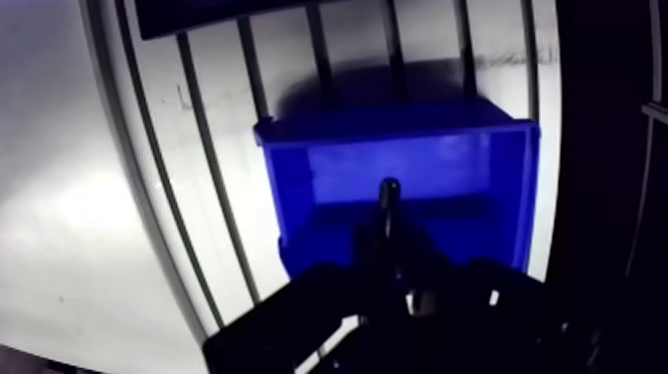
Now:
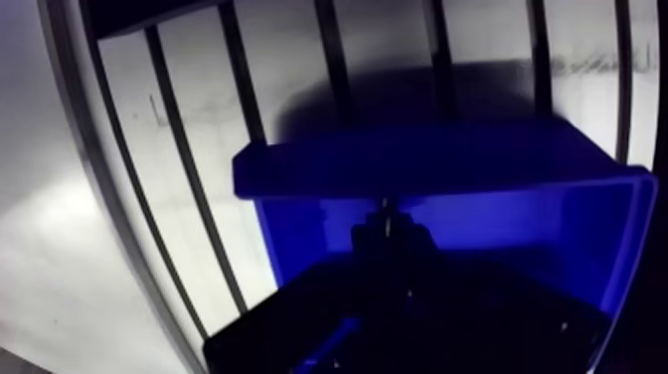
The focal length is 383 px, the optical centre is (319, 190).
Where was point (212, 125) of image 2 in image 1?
[227, 108]
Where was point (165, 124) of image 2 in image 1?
[189, 108]
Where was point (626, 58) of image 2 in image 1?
[534, 54]
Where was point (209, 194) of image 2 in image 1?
[221, 162]
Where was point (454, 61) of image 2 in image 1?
[405, 60]
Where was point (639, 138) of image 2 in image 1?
[547, 115]
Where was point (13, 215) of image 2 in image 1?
[30, 195]
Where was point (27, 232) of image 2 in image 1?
[43, 209]
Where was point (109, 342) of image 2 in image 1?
[115, 311]
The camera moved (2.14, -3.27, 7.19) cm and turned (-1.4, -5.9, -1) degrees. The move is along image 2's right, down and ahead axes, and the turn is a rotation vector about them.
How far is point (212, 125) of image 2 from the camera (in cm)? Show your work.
In image 1: (227, 108)
Lens distortion: small
Without the rotation = (227, 108) rotated by (1.4, 5.9, 1) degrees = (269, 99)
Shift in x = 269 - 212 = 57 px
Pixels from centre = 269 - 319 = -50 px
Depth = (focal length * move right - pixels from centre * move ahead) / shift = (383 * 2.14 - (-50) * 7.19) / 57 = (819.62 - (-359.5)) / 57 = 1179.12 / 57 = 20.7 cm
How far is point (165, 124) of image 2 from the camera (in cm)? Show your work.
In image 1: (189, 108)
Lens distortion: too large to triangulate
Estimated depth ≈ 21.3 cm
